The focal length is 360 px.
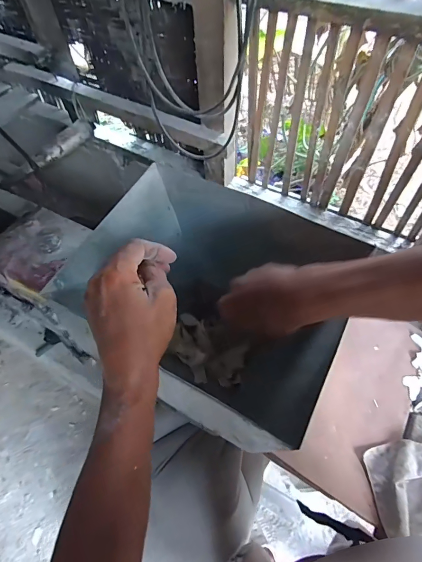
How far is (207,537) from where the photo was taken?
756mm

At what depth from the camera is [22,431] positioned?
4.425 feet

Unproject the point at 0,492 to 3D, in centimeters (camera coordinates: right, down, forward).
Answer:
(-72.4, 72.7, 122.6)

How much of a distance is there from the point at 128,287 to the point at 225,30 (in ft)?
2.739

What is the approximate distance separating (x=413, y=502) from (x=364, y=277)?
0.382 m

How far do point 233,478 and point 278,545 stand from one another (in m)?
0.554

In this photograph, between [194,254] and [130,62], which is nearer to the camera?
[194,254]

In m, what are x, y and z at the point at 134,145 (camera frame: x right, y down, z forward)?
(-0.304, -0.537, 1.412)

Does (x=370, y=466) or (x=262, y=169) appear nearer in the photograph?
(x=370, y=466)

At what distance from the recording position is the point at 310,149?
1097 millimetres

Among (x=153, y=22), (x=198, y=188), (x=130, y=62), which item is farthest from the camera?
(x=130, y=62)

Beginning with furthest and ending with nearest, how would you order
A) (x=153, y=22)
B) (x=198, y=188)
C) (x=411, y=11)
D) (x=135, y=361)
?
1. (x=153, y=22)
2. (x=411, y=11)
3. (x=198, y=188)
4. (x=135, y=361)

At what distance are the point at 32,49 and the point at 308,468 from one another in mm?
1423

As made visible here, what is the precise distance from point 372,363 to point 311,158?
30.11 inches

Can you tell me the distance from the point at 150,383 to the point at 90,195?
1.764 meters

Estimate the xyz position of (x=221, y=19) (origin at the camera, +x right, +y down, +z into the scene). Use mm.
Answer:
(24, -617, 840)

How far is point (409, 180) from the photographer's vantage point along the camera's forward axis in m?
1.050

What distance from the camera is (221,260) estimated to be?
50.1 centimetres

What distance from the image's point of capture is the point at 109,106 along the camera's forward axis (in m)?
1.201

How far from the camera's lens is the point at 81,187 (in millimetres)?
1831

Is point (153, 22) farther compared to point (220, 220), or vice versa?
point (153, 22)

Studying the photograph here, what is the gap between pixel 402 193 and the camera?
1.079 metres

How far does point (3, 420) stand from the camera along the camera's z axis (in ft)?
4.424
